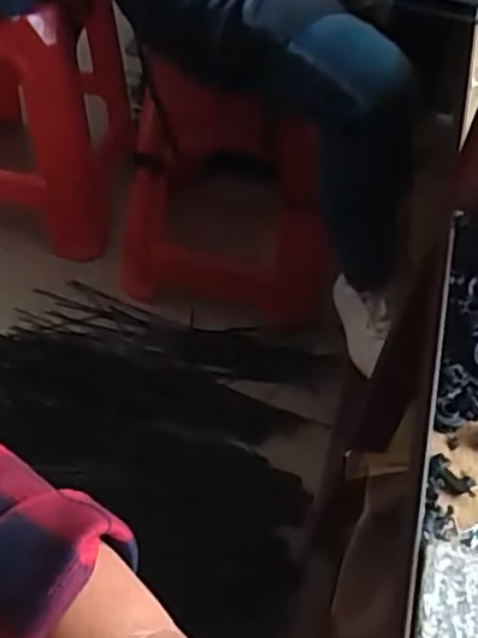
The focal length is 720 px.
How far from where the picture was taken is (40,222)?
1620 mm

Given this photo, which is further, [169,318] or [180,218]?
[180,218]

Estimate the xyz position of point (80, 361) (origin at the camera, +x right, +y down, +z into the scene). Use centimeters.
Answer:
(-30.8, 8.4, 137.6)

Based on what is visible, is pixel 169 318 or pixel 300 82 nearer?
pixel 300 82

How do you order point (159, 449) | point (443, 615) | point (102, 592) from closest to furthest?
point (102, 592)
point (443, 615)
point (159, 449)

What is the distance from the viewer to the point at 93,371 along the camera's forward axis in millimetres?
1364

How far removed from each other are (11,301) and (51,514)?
126.7 cm

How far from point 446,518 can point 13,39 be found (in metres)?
1.170

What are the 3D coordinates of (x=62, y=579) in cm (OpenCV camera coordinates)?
(-6.5, 9.5, 25.6)

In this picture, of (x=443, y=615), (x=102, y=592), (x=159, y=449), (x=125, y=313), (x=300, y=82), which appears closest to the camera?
(x=102, y=592)

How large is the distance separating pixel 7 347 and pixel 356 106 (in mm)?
815

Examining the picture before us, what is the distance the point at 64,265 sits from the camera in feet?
5.141

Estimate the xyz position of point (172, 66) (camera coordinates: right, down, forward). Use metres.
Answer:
(-0.107, -0.399, 1.168)

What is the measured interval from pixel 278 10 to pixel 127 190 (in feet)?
2.208

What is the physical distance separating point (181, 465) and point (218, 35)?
70.3 centimetres

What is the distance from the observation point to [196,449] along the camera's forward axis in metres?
1.275

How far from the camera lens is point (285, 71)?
3.133ft

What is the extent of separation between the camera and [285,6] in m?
0.975

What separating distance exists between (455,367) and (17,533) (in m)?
0.257

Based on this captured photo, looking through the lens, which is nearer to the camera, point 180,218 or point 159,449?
point 159,449

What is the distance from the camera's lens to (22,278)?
154.3 cm

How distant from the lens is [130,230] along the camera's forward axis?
1.540 metres

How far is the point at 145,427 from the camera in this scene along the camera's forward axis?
4.285 feet
